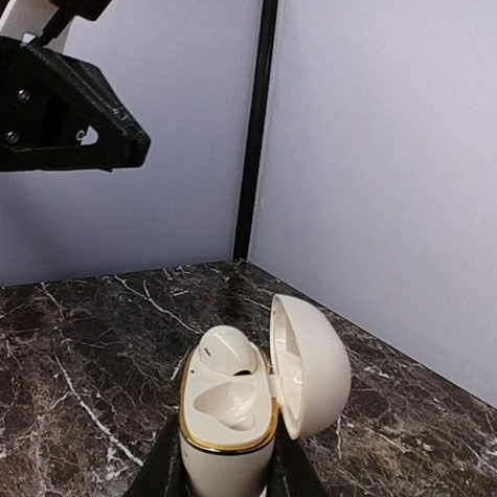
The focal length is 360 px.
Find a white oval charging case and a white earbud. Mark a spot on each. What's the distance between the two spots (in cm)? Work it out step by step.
White oval charging case: pixel (228, 413), depth ≈ 7.5 cm
White earbud: pixel (224, 351), depth ≈ 9.1 cm
Gap in the image plane ≈ 1.0 cm
Depth gap = 9.1 - 7.5 = 1.6 cm
Total distance = √(gap in the image plane² + depth gap²) = √(1.0² + 1.6²) = 1.9 cm
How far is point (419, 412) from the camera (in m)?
0.42
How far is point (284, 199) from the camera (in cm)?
85.4
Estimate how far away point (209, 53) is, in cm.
77.2
